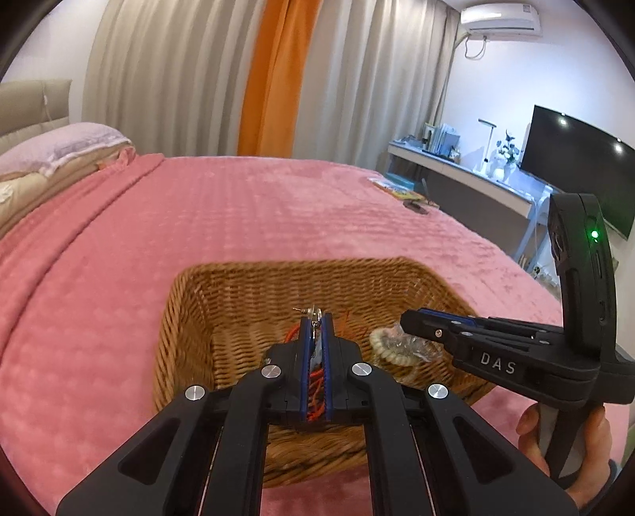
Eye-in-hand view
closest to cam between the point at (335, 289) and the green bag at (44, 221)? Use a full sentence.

I can't find the green bag in this picture.

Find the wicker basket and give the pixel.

(222, 302)

